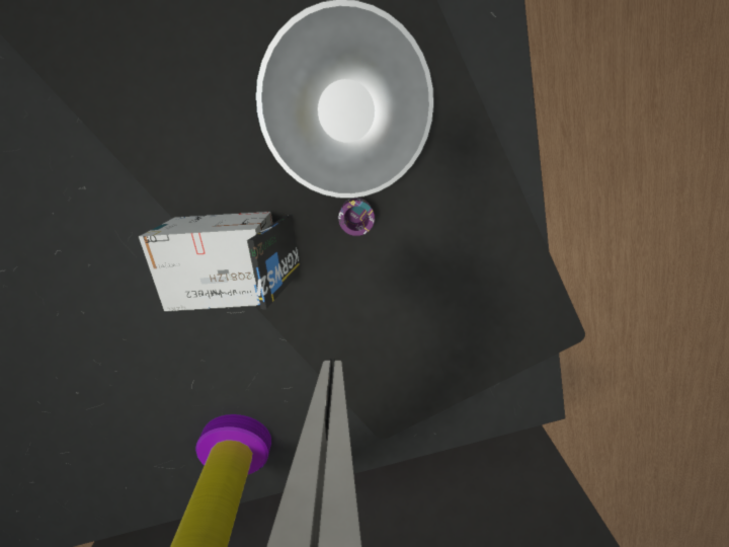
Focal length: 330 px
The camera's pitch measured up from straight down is 24°.
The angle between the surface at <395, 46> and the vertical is 20°.
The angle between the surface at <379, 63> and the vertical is 42°.
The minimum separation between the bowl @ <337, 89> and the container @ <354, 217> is 1.5 cm.
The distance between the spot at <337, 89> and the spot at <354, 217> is 10.9 cm.
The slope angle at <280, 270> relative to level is 76°.
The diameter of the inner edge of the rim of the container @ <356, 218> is 2.3 cm.
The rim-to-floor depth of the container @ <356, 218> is 2.3 cm.
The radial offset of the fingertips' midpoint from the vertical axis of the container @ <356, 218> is 1.8 cm.
